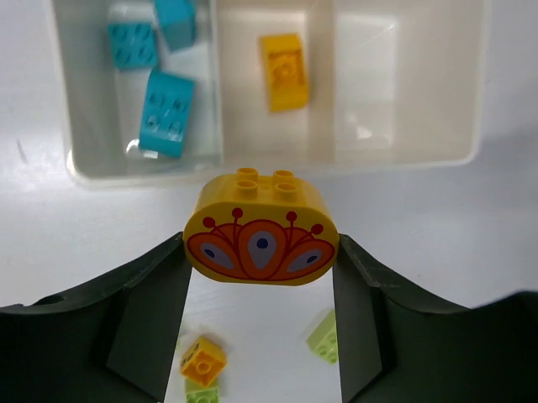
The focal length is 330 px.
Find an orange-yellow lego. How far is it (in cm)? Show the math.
Pixel: (287, 79)
Edge pixels: (279, 35), (291, 109)
Span in pixels = sqrt((291 - 279)^2 + (109 - 35)^2) = 75 px
Actual span: about 5.9 cm
Depth = focal length * actual span / span in pixels = 330 * 5.9 / 75 = 26.0 cm
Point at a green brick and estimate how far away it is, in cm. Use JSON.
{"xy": [322, 342], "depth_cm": 33.6}
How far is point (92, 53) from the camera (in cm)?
21.7
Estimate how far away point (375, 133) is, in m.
0.325
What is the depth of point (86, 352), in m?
0.069
